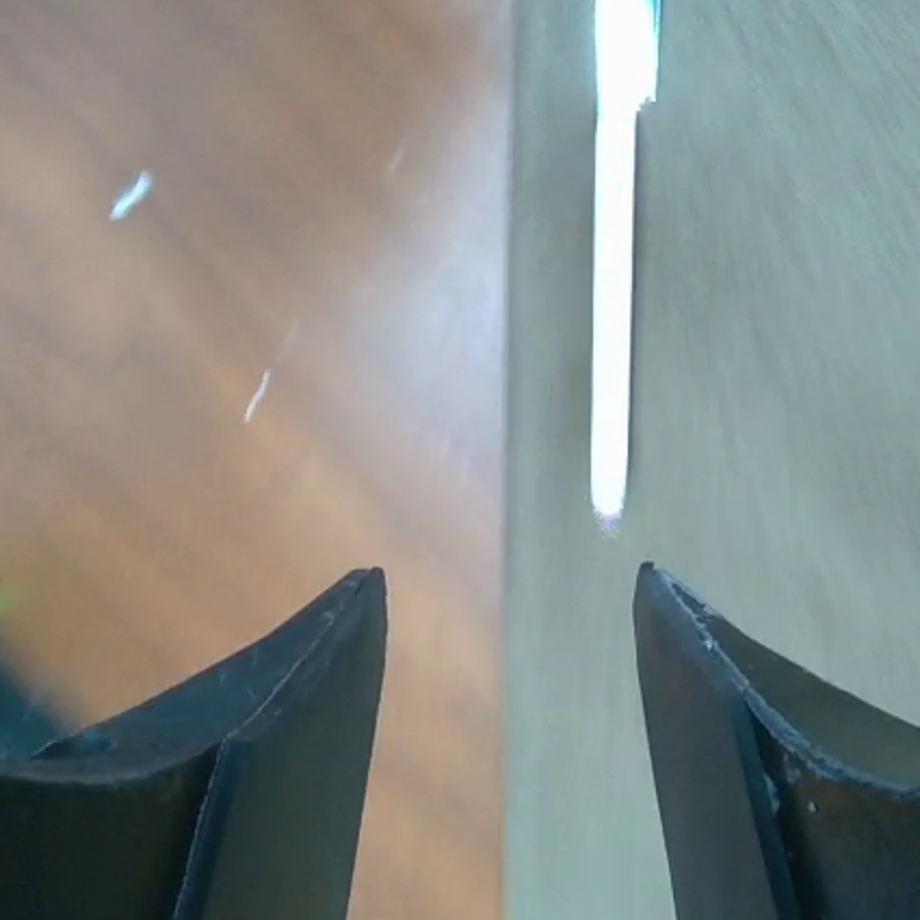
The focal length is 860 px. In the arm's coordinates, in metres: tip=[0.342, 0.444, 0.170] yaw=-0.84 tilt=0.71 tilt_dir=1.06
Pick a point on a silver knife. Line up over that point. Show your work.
Silver knife: at (624, 81)
Where the gripper would land: (628, 443)
Offset right in the picture: about -0.003 m
Offset up in the picture: about 0.112 m
Picture right, in the arm's axes = (cos(yaw), sin(yaw)) = (cos(-0.84), sin(-0.84)) = (0.667, -0.745)
Picture up, in the arm's axes = (-sin(yaw), cos(yaw)) = (0.745, 0.667)
Move = offset right * picture right + offset up * picture up = -0.003 * (0.667, -0.745) + 0.112 * (0.745, 0.667) = (0.081, 0.077) m
Goal = tip + move = (0.342, 0.444) + (0.081, 0.077) = (0.423, 0.521) m
Distance to move = sqrt(0.081^2 + 0.077^2) = 0.112 m
Lined up before moving (within 0.02 m)? 0.112 >= 0.02, so no
